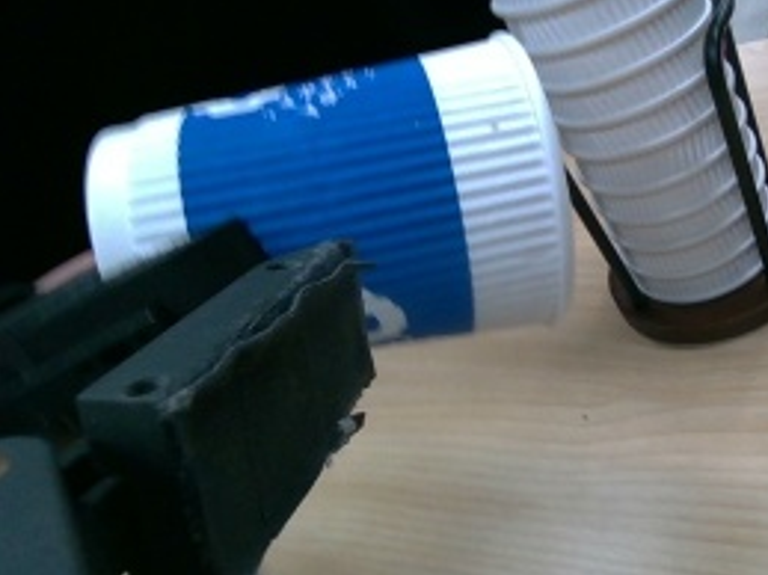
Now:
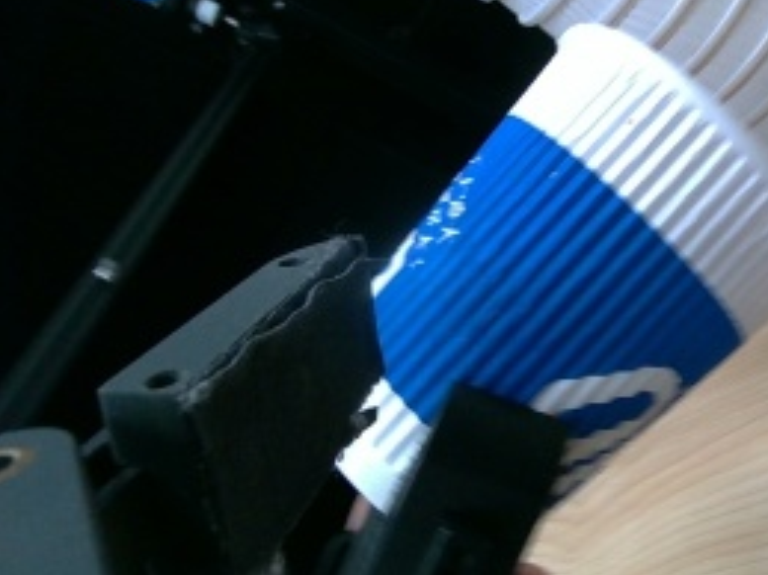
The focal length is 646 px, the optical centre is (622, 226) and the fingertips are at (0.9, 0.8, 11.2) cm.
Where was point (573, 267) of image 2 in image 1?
[384, 196]
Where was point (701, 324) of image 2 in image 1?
[449, 296]
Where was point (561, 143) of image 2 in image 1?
[438, 106]
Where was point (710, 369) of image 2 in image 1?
[442, 334]
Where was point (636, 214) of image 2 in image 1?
[454, 190]
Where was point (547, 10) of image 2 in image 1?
out of view
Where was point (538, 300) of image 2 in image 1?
[342, 202]
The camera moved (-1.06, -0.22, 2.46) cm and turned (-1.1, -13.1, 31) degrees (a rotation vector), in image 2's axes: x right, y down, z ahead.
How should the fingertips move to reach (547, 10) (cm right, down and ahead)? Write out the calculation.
In image 1: out of view, so can't triangulate
Estimated depth ~ 20.2 cm
Right of the camera = (x - centre x) * depth / focal length = (547 - 622) * 20.2 / 646 = -2.3 cm
Down from the camera = (y - centre y) * depth / focal length = (10 - 226) * 20.2 / 646 = -6.8 cm
From the fingertips = (right, down, depth) - fingertips = (-2.3, -6.8, 20.2) - (0.9, 0.8, 11.2) = (-3.2, -7.6, 9.0) cm
Between the fingers? no
